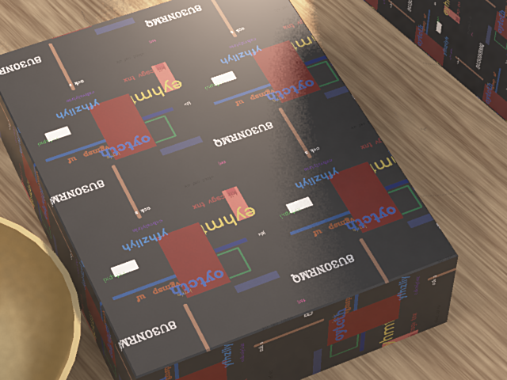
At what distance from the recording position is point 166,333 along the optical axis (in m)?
0.730

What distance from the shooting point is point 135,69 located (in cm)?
83.2

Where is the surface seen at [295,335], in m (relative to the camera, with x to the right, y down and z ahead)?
(0.020, 0.068, 0.748)

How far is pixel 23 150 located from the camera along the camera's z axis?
0.809 m

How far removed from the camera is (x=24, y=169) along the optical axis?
0.830 metres

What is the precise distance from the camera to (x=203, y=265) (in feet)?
2.473

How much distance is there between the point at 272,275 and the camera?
751 mm

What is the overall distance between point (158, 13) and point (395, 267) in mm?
204

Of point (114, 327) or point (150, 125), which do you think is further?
point (150, 125)

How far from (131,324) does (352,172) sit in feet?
0.451

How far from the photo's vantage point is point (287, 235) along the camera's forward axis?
0.765m

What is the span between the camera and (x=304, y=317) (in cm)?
74.0

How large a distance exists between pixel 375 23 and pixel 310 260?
0.737 ft

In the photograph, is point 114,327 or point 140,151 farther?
point 140,151

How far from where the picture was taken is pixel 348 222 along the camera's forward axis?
0.770 metres

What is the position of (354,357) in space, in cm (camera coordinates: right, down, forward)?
(5.0, 8.3, 78.9)

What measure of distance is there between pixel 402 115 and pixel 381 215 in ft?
0.428

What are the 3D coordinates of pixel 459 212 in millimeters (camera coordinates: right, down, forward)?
(109, 12, 847)

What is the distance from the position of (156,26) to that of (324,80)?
0.096m

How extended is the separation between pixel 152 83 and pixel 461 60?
18.1cm
